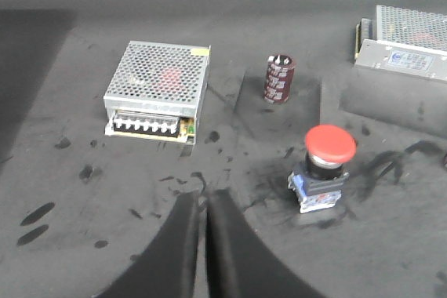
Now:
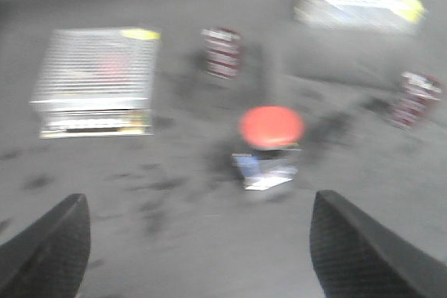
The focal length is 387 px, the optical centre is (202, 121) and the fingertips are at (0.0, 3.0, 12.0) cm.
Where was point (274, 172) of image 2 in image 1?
[322, 195]
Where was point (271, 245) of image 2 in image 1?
[313, 270]
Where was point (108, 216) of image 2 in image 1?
[148, 214]
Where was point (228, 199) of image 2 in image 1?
[270, 217]
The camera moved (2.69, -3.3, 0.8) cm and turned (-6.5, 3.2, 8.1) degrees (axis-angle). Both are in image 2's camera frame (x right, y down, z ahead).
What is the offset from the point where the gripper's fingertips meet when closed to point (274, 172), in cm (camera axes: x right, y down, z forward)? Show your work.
In image 1: (322, 195)
Lens distortion: small
With the camera's turn undone = (322, 195) rotated by (6.5, -3.2, -8.1) degrees = (303, 134)
Shift in y = 134 - 172 = -38 px
Pixels from centre = 134 - 121 = 13 px
Depth = (focal length × move down - pixels from centre × move ahead) / shift = (387 × (-3.3) - 13 × 0.8) / (-38) = (-1277.1 - 10.4) / (-38) = -1287.5 / (-38) = 33.9 cm
Right of the camera = (x - centre x) × depth / focal length = (274 - 202) × 33.9 / 387 = 6.3 cm
Down from the camera = (y - centre y) × depth / focal length = (172 - 121) × 33.9 / 387 = 4.5 cm
Offset = (right, down, depth) - fingertips = (6.3, 4.5, 33.9) - (0.0, 3.0, 12.0) = (6.3, 1.5, 21.9) cm
Would the fingertips close on that exact spot? no
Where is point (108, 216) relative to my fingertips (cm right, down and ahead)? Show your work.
In image 1: (148, 214)
Lens distortion: small
With the camera's turn undone = (148, 214) rotated by (6.5, -3.2, -8.1) degrees = (138, 177)
Shift in y = 177 - 216 = -39 px
Pixels from centre = 177 - 121 = 56 px
Depth = (focal length × move down - pixels from centre × move ahead) / shift = (387 × (-3.3) - 56 × 0.8) / (-39) = (-1277.1 - 44.8) / (-39) = -1321.9 / (-39) = 33.9 cm
Right of the camera = (x - centre x) × depth / focal length = (108 - 202) × 33.9 / 387 = -8.2 cm
Down from the camera = (y - centre y) × depth / focal length = (216 - 121) × 33.9 / 387 = 8.3 cm
Offset = (right, down, depth) - fingertips = (-8.2, 8.3, 33.9) - (0.0, 3.0, 12.0) = (-8.2, 5.3, 21.9) cm
Would the fingertips close on that exact spot? no
